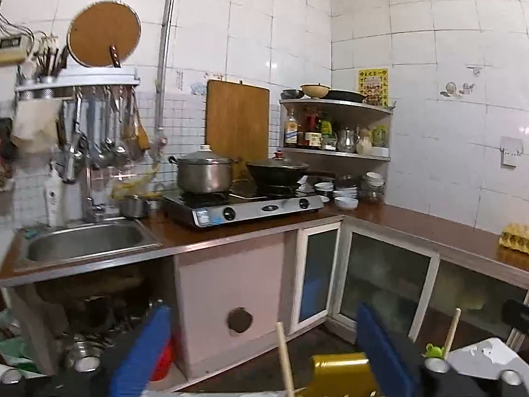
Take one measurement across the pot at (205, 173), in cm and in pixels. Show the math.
Physical span: about 22.5 cm
Edges: (177, 172), (231, 166)
Apparent span = sqrt((231 - 177)^2 + (172 - 166)^2) = 54 px
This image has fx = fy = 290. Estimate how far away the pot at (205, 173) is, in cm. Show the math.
Depth = focal length * physical span / apparent span = 290 * 22.5 / 54 = 120.8 cm
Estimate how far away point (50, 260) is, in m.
0.72
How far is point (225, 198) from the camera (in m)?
1.23
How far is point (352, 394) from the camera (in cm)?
23.8
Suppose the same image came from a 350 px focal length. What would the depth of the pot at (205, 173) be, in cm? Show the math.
Depth = focal length * physical span / apparent span = 350 * 22.5 / 54 = 145.8 cm
